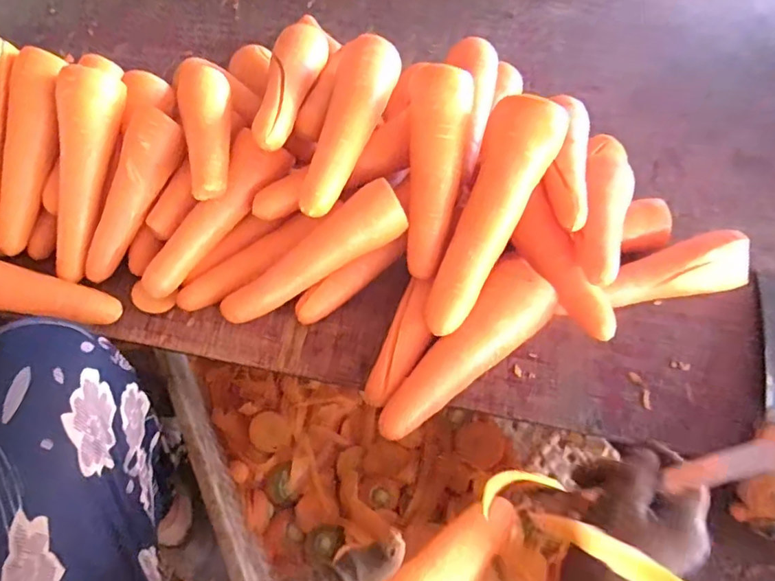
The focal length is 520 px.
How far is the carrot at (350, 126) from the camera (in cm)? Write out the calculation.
Edge pixels: (383, 37), (309, 217)
Physical span ~ 17.9 cm
Span in the image = sqrt((383 - 309)**2 + (217 - 37)**2) = 195 px
Depth = focal length * physical span / span in the image = 520 * 17.9 / 195 = 47.7 cm
